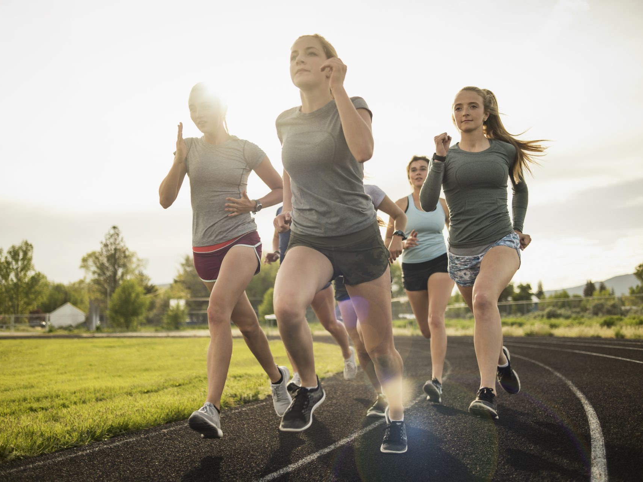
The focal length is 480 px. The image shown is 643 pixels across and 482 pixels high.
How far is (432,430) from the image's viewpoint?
12.9ft

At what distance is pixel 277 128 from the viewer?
3.50 metres

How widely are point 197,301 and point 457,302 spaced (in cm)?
3901

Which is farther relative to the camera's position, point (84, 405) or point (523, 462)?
point (84, 405)

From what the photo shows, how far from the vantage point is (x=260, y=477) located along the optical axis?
2.83 metres

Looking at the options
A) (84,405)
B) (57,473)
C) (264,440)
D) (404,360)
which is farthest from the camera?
(404,360)

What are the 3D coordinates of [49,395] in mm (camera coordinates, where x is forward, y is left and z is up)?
(6132, 3539, -2011)

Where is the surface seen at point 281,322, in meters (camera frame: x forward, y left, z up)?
(2.93, 0.25, -0.50)

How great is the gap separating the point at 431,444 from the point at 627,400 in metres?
2.73

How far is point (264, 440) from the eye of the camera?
3.76 metres

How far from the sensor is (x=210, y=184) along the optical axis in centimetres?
404

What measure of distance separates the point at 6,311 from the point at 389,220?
25341 millimetres

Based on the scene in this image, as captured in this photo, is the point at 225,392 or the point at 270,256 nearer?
the point at 270,256

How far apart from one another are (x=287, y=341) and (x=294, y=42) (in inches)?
76.8

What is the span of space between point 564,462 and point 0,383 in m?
7.45

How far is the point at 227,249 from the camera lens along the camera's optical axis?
3931 millimetres

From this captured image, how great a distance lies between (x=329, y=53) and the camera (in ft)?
10.4

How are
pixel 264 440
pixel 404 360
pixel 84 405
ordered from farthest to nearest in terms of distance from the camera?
pixel 404 360 > pixel 84 405 > pixel 264 440

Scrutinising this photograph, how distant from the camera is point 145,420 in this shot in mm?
4530

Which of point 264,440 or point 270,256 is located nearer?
point 264,440

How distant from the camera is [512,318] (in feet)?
104

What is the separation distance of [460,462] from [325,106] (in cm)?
244

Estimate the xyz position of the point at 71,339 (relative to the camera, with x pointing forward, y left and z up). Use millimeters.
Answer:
(21133, 11204, -4426)
